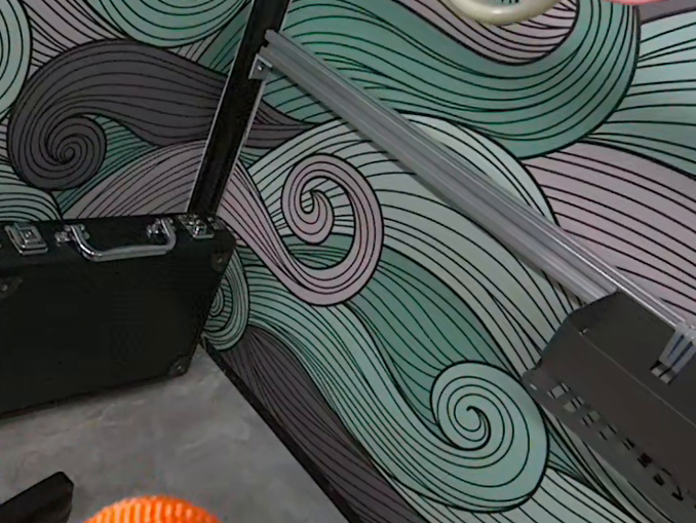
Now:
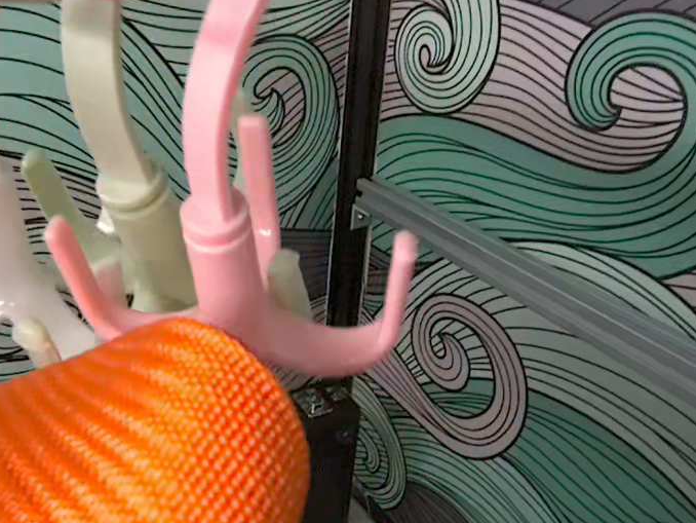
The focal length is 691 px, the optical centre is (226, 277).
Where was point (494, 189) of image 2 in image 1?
[395, 63]
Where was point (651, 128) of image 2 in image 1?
[545, 30]
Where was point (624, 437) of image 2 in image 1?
[457, 288]
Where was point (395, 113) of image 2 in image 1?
out of view
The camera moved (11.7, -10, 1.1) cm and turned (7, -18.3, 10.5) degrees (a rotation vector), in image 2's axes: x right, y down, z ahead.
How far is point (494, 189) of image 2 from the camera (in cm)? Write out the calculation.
Match in image 1: (395, 63)
Lens distortion: small, but non-square pixels can throw off triangulation
Depth ~ 66.4 cm
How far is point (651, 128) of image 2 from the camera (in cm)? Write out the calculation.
Match in image 1: (545, 30)
Lens distortion: small, but non-square pixels can throw off triangulation
Depth ~ 52.6 cm
